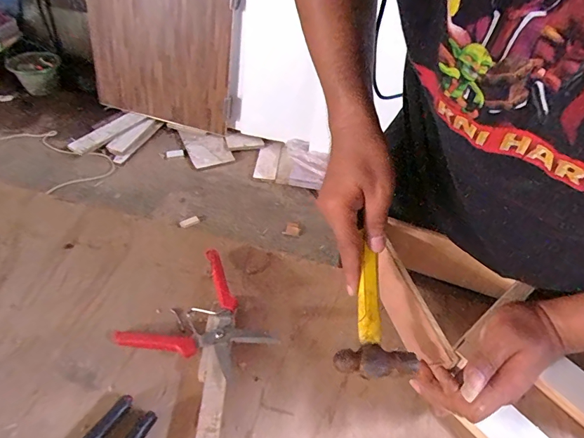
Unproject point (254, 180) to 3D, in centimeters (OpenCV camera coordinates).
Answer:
(-15.8, -16.1, 165.0)

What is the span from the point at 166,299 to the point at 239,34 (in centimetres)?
136.0

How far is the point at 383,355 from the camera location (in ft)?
1.176

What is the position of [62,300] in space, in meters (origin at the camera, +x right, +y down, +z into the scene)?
(-0.273, 0.096, 0.467)

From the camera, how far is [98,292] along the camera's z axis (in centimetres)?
47.7

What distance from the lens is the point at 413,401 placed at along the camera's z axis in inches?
16.66

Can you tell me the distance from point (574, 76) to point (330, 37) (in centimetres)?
23.6

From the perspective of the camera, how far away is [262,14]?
5.295 ft

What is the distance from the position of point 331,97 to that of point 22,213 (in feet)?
1.469

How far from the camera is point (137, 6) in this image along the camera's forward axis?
1482mm

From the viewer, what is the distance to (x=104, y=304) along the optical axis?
0.466m

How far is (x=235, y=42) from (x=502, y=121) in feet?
4.973

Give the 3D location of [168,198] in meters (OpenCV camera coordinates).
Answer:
(-0.491, -0.079, 1.554)

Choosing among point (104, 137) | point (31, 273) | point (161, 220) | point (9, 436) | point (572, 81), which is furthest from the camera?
point (104, 137)

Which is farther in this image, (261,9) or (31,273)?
(261,9)

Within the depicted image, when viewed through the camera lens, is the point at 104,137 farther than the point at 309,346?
Yes

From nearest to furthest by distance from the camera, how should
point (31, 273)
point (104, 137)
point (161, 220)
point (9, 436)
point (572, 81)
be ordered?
point (572, 81) < point (9, 436) < point (31, 273) < point (161, 220) < point (104, 137)

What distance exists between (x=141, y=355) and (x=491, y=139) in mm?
399

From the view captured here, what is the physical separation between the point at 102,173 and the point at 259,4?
932 mm

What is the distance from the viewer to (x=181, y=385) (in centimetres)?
41.3

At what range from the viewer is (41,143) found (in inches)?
66.27

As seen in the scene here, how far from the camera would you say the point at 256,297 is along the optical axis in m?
0.495

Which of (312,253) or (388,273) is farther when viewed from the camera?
(312,253)
